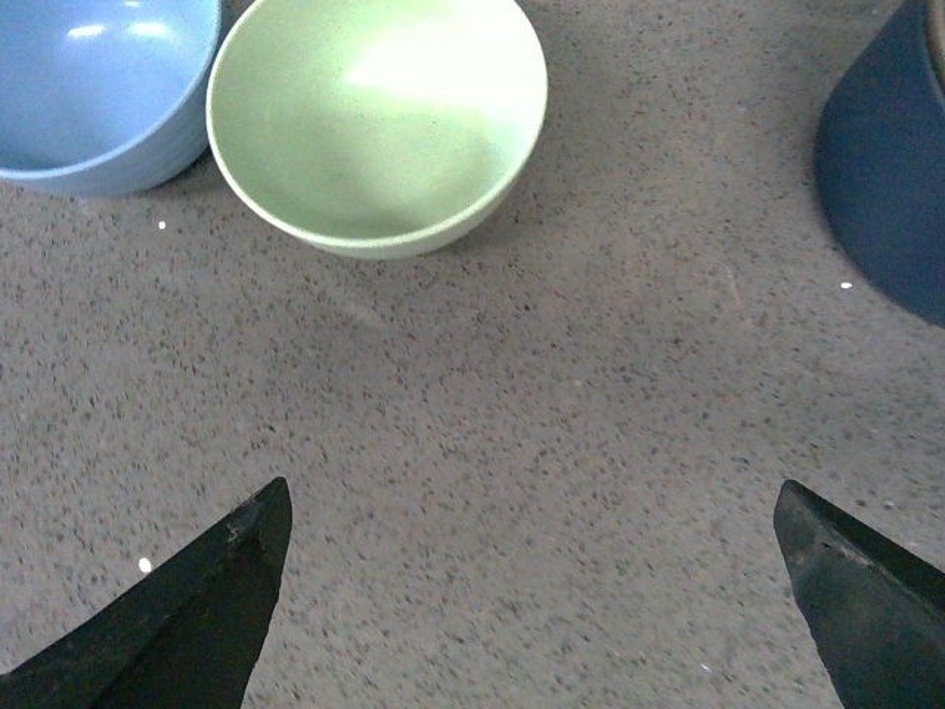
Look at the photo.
> Shift the hand to face the blue bowl seen at column 104, row 77: how much over and up or down?
A. left: 7.8 inches / up: 1.8 inches B. right: 7.8 inches / down: 1.8 inches C. right: 7.8 inches / up: 1.8 inches D. left: 7.8 inches / down: 1.8 inches
A. left: 7.8 inches / up: 1.8 inches
> Camera-to-green bowl seen at column 375, row 124 range?
A. 18.2 inches B. 11.4 inches
B. 11.4 inches
> Is the green bowl seen at column 375, row 124 to the gripper's left or to its right?
A. left B. right
A. left
> How far left/right must the TCP travel to sit in line with the dark blue pot seen at column 880, row 136?
A. left: 5.8 inches B. right: 5.8 inches
B. right: 5.8 inches
